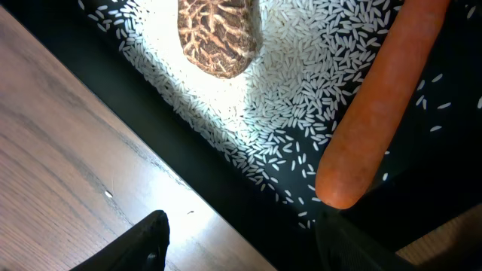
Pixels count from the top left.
The carrot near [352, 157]: offset from the fingertips, in the hand frame? Answer in a sentence.
The hand-frame displacement from the fingertips to the carrot is 2.4 in right, 0.1 in up and 1.7 in forward.
